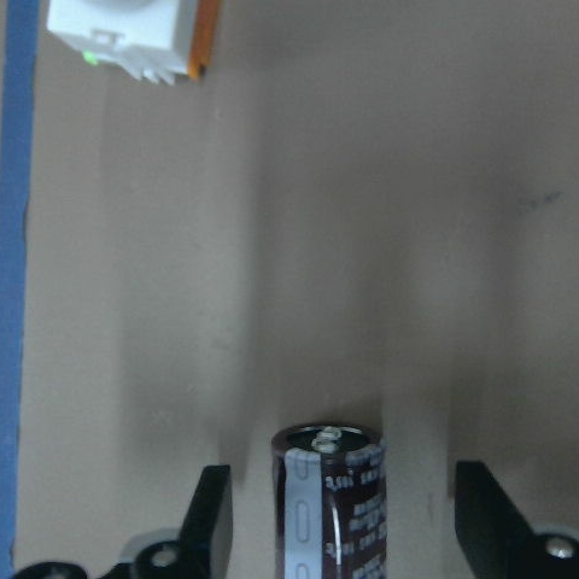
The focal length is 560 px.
For the jaws to reach the capacitor at (327,465), they need to travel 0.5 centimetres left, 1.8 centimetres up and 2.4 centimetres back.
